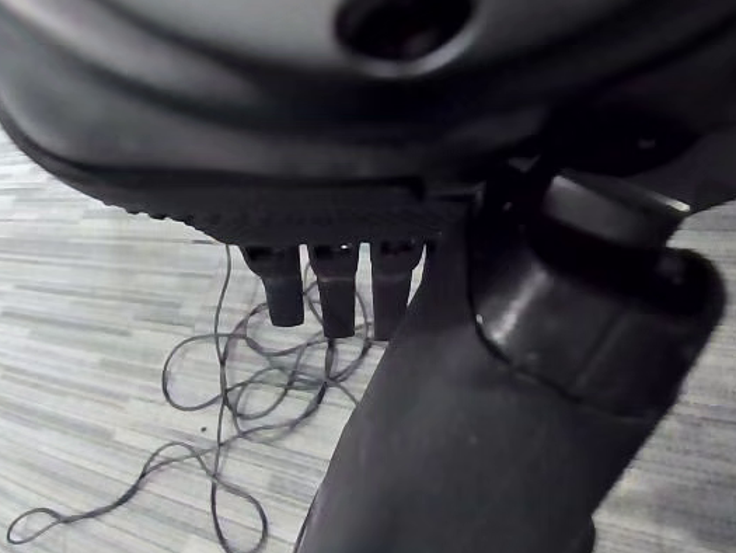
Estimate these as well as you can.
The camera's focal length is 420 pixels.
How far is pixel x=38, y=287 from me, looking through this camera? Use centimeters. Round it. Approximately 95 cm.
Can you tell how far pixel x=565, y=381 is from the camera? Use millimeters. Approximately 71 mm.
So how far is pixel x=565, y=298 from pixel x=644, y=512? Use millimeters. Approximately 540 mm.
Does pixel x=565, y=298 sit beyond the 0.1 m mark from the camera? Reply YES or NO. NO.
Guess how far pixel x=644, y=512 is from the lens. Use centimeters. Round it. Approximately 45 cm.
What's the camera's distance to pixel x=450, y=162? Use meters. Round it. Approximately 0.07 m.
